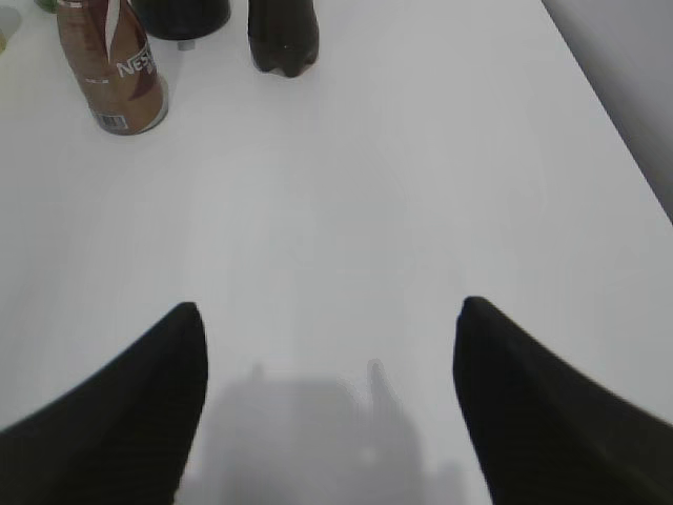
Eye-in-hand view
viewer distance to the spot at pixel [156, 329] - 4.0 inches
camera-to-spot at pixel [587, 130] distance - 15.4 inches
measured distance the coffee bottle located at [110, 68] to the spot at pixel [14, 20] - 9.3 inches
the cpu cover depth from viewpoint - not in this picture
